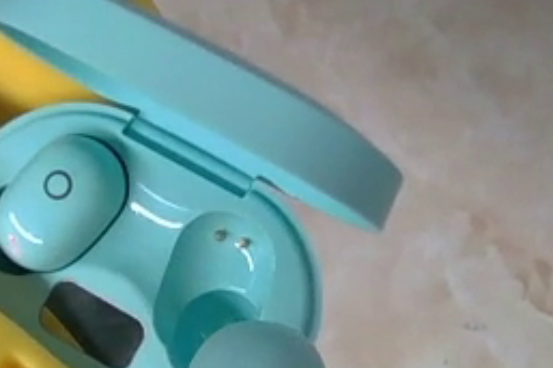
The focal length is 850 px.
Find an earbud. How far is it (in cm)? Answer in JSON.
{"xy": [63, 201], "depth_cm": 12.1}
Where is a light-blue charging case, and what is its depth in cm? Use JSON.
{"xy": [209, 136], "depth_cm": 10.4}
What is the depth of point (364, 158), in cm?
10.0
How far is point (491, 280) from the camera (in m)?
0.402
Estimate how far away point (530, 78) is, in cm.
43.2
